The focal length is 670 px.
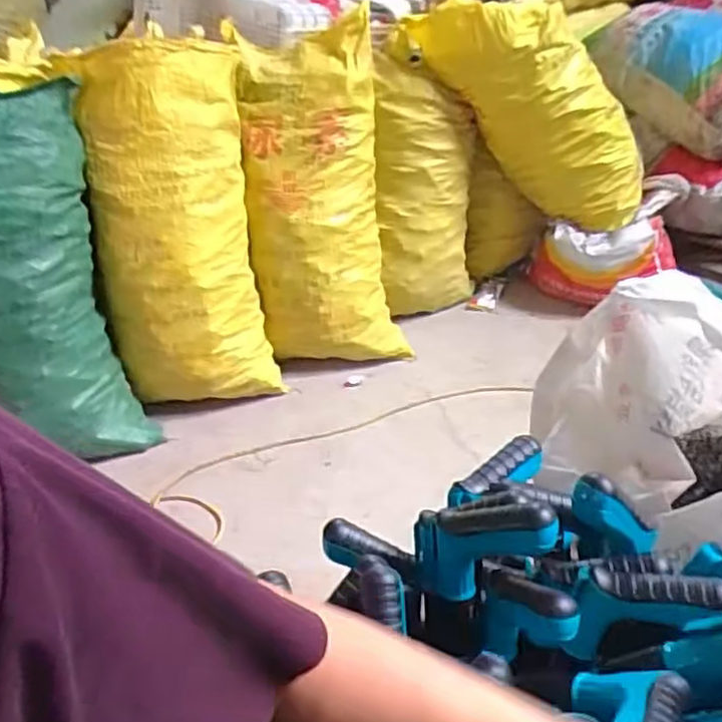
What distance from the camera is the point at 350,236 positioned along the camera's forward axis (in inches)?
67.69

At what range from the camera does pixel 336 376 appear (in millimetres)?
1790

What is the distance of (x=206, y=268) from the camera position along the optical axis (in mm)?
1541

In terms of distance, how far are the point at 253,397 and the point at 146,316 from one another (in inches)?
13.15

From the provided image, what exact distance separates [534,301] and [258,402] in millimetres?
901

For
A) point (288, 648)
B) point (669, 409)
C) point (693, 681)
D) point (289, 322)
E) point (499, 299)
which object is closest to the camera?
point (288, 648)

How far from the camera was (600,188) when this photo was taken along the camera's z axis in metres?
1.884

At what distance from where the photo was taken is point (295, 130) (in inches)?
64.31

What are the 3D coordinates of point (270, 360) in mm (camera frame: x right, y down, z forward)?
(-235, -1, 1739)

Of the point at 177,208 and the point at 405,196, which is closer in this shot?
the point at 177,208

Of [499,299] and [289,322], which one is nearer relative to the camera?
[289,322]

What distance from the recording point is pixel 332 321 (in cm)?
173.4

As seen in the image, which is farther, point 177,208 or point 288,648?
point 177,208

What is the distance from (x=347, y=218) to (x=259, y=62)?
42.9 cm

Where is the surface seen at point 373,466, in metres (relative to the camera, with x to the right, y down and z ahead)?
(0.029, 0.242, 1.528)

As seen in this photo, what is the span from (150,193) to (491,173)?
107.7 centimetres

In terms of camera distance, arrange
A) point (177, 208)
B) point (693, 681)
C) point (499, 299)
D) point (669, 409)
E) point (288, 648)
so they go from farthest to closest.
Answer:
point (499, 299)
point (177, 208)
point (669, 409)
point (693, 681)
point (288, 648)

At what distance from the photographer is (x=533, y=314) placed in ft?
6.609

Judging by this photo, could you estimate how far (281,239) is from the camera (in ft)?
5.428

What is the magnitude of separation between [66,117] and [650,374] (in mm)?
1288

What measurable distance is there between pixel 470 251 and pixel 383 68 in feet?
2.017

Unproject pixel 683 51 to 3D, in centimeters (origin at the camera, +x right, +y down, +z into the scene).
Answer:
(99.2, -95.2, 205.0)

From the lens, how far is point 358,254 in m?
1.752
